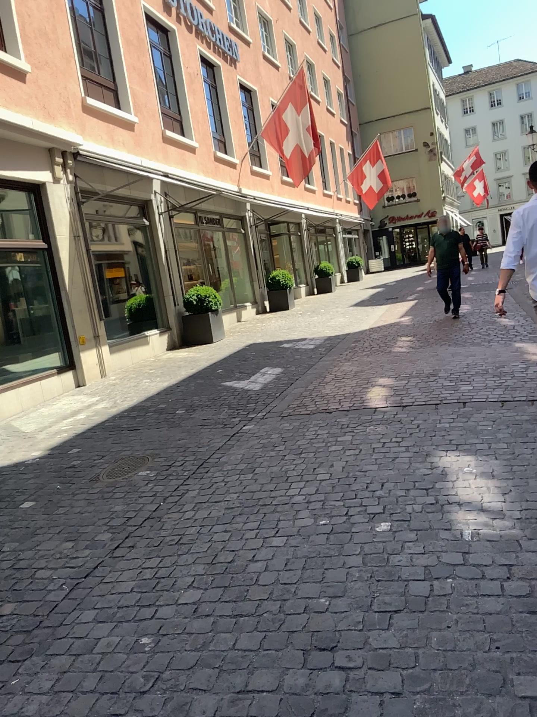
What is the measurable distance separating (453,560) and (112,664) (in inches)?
54.0

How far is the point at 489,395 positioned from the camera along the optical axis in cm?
491

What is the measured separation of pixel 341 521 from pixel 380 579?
0.60 m

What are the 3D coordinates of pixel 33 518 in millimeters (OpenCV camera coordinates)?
(-1460, 999, 3701)

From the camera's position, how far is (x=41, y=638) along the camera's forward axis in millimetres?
2398

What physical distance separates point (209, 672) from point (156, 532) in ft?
4.25

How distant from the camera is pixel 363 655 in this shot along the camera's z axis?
1.94 metres

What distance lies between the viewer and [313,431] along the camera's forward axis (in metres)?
4.63

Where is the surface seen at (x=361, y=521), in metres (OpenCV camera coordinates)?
(0.45, 0.80, 2.92)

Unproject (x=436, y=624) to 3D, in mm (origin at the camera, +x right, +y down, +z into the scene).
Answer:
(570, 916, 2047)

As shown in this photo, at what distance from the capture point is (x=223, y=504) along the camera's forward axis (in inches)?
136

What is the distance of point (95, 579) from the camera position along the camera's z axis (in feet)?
9.20

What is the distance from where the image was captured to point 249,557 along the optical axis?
2746 mm

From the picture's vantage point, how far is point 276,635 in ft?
6.95

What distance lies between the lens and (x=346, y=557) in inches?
102

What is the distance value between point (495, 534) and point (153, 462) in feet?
8.59
